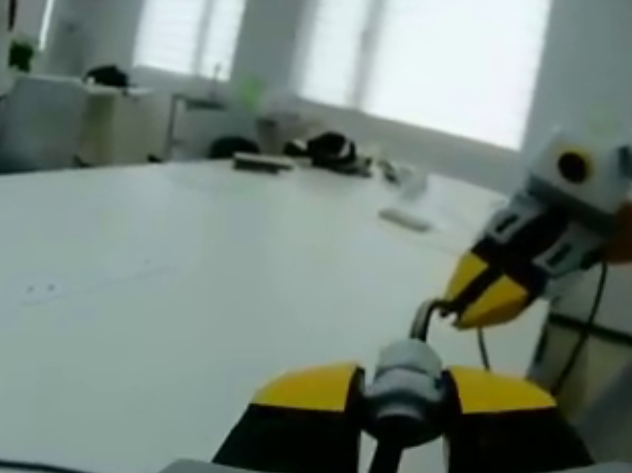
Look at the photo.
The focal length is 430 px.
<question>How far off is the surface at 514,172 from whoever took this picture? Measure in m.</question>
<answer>2.24</answer>
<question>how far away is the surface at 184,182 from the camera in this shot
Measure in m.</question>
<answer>1.22</answer>
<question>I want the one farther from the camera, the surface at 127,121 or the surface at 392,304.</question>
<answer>surface at 127,121</answer>
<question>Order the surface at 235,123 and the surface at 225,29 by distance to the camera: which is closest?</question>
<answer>surface at 235,123</answer>
